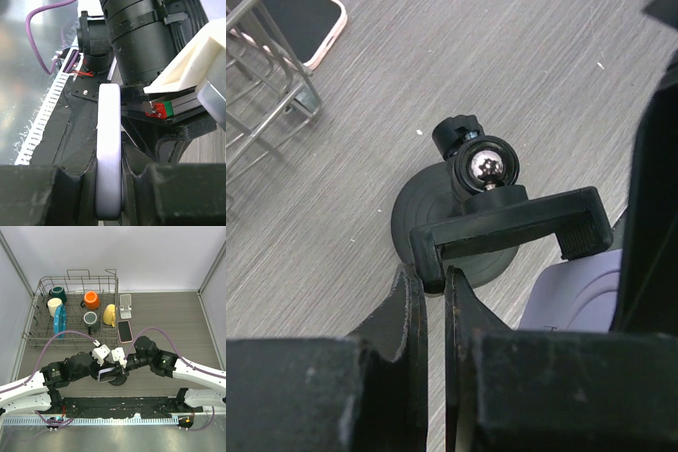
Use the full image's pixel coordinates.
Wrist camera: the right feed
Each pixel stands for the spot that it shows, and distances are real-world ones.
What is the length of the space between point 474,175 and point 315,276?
0.695 ft

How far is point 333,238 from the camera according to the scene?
0.317 meters

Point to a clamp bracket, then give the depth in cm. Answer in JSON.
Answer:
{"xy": [518, 228], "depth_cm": 13.2}

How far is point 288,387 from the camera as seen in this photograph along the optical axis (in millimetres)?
31

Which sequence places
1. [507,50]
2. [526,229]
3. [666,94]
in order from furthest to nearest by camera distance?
1. [507,50]
2. [526,229]
3. [666,94]

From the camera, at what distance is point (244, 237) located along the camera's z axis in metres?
0.313

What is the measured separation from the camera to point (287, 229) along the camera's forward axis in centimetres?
31.6

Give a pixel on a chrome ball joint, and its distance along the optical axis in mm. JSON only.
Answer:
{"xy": [486, 167], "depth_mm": 153}

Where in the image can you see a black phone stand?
(461, 203)

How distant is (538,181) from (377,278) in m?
0.165

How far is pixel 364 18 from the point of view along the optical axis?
1.148 ft

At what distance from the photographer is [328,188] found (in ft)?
1.061

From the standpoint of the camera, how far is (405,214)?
0.313 meters

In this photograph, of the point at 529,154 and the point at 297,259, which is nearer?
the point at 297,259

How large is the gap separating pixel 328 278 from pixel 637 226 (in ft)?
0.906

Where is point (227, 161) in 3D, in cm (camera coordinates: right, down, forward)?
(-13.9, -4.0, 22.3)

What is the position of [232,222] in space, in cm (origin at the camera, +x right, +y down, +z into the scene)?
(-19.1, -0.4, 31.5)

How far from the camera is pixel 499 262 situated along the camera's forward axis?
0.313 metres

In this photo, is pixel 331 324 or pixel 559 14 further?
pixel 559 14
